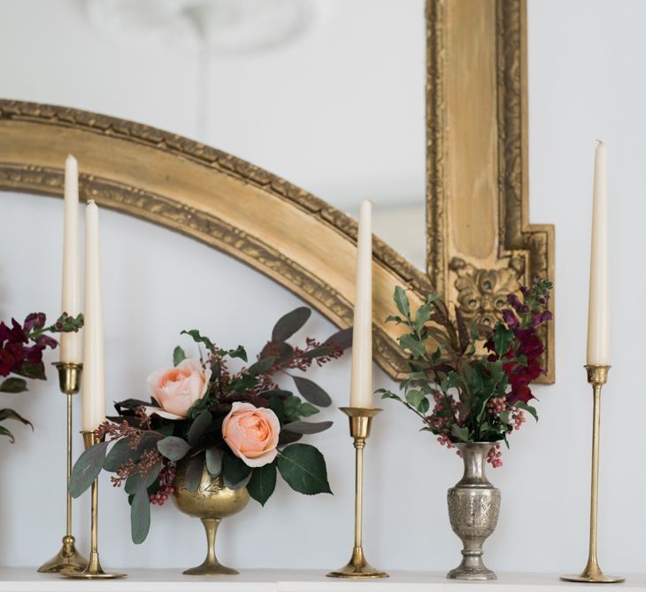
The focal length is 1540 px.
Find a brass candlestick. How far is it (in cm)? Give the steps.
Location: (593, 563)
Edges: (593, 582), (598, 366)
Size in the image = sqrt((598 - 593)^2 + (582 - 366)^2) = 216 px
True size ≈ 23.7 cm
Distance from the camera = focal length * true size / size in the image = 1540 * 23.7 / 216 = 169.0 cm
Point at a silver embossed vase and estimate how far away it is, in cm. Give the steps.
Location: (472, 511)
Edges: (471, 579), (474, 442)
Size in the image = sqrt((474 - 471)^2 + (579 - 442)^2) = 137 px
True size ≈ 15.0 cm
Distance from the camera = focal length * true size / size in the image = 1540 * 15.0 / 137 = 168.6 cm
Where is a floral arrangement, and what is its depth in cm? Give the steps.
Location: (219, 424)
Edges: (70, 487), (349, 344)
Size in the image = sqrt((349 - 70)^2 + (487 - 344)^2) = 314 px
True size ≈ 34.9 cm
Distance from the camera = focal length * true size / size in the image = 1540 * 34.9 / 314 = 171.2 cm
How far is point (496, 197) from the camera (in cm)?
186.3
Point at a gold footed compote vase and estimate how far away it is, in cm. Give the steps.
Location: (209, 512)
Edges: (203, 467), (218, 574)
Size in the image = sqrt((218 - 203)^2 + (574 - 467)^2) = 108 px
True size ≈ 12.0 cm
Distance from the camera = focal length * true size / size in the image = 1540 * 12.0 / 108 = 171.1 cm
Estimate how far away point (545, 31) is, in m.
1.896
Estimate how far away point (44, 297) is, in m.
1.893
